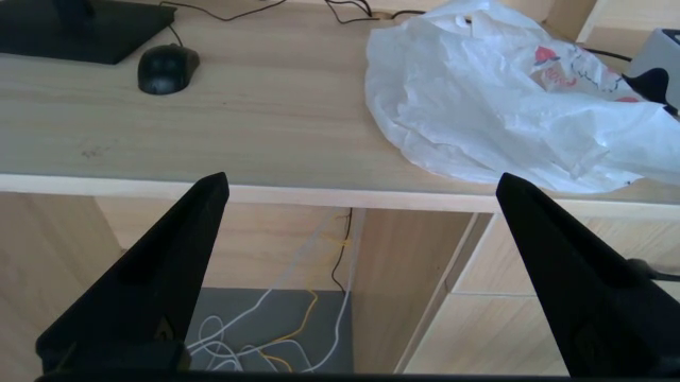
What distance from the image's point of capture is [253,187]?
252 mm

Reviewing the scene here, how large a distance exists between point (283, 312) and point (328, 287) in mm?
169

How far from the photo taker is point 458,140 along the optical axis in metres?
0.257

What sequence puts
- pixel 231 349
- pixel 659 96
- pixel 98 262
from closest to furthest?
1. pixel 659 96
2. pixel 98 262
3. pixel 231 349

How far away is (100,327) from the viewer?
6.7 centimetres

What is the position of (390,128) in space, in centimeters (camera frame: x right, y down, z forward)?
(4.6, -6.0, 30.0)

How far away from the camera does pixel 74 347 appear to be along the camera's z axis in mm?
63

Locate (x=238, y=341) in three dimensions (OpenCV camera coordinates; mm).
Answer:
(-307, 444, 1080)

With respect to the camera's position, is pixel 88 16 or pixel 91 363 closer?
pixel 91 363

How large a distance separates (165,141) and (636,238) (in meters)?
0.418

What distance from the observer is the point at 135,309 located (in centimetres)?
7.2

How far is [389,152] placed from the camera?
0.300m

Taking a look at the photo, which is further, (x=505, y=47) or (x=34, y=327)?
(x=34, y=327)

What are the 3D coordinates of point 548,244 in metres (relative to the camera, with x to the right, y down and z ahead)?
(0.060, 0.013, 0.099)

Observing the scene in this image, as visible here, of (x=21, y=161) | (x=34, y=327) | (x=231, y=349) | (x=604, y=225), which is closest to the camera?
(x=21, y=161)

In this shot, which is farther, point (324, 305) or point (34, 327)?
point (324, 305)

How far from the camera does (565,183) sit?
10.10 inches

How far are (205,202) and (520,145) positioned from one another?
210 millimetres

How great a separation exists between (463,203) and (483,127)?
0.182ft

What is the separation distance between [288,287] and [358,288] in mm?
300

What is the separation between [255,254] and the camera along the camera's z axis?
3.483 feet

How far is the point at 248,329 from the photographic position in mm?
1102

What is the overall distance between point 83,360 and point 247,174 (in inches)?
8.19
